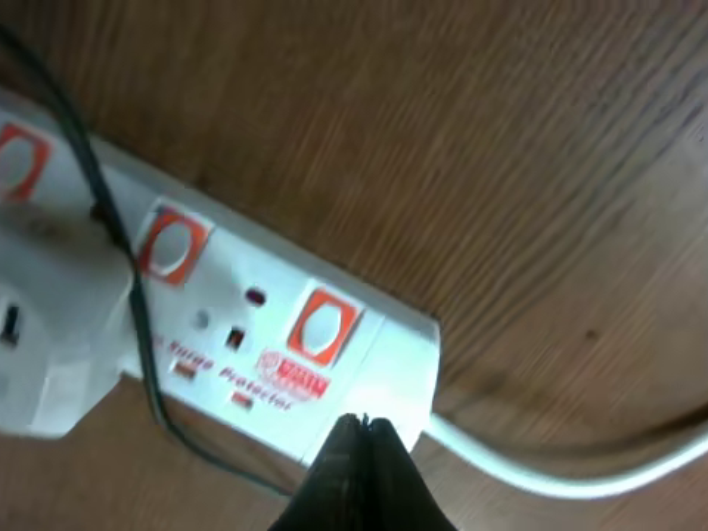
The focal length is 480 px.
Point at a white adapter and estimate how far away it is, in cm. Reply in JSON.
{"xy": [27, 339], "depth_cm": 12.6}
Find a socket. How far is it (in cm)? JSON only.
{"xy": [213, 301], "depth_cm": 15.2}
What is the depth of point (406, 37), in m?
0.143
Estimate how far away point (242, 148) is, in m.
0.161
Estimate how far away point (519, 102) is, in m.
0.145
